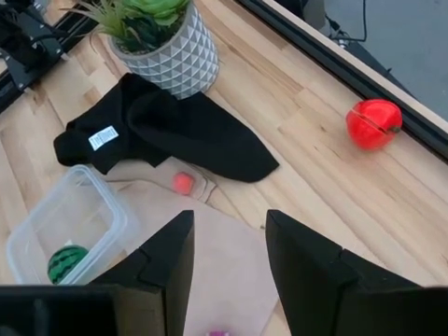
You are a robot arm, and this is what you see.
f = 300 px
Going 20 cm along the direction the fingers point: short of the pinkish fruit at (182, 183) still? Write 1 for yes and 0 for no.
1
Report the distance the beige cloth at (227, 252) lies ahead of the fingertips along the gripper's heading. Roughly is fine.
24 cm
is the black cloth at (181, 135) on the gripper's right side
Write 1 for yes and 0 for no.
0
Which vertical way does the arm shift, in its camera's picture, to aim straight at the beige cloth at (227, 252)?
down
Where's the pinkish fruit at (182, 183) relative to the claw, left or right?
left
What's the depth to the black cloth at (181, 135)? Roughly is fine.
44 cm
